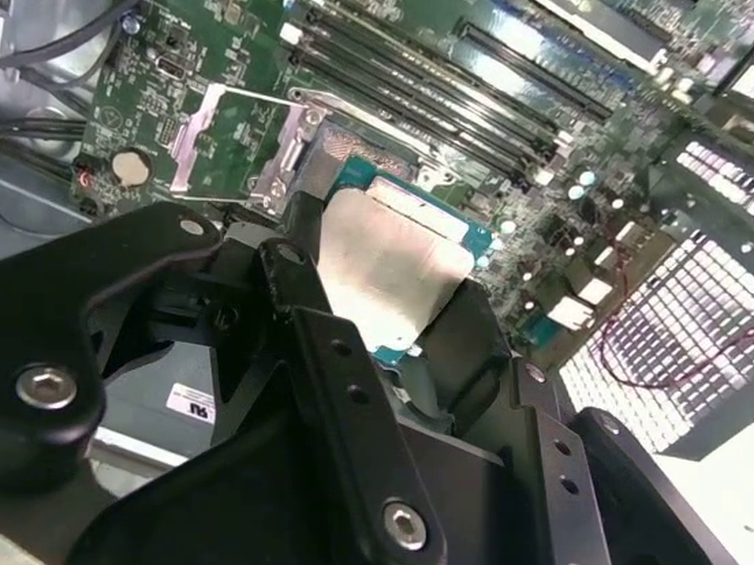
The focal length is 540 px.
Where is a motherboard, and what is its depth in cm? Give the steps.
Pixel: (521, 92)
Endpoints: (82, 148), (664, 148)
Span in the image = 664 - 82 = 582 px
Actual span ≈ 32.4 cm
Distance = focal length * actual span / span in the image = 540 * 32.4 / 582 = 30.1 cm
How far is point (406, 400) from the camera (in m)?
0.34
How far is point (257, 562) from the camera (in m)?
0.06
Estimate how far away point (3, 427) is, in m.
0.06
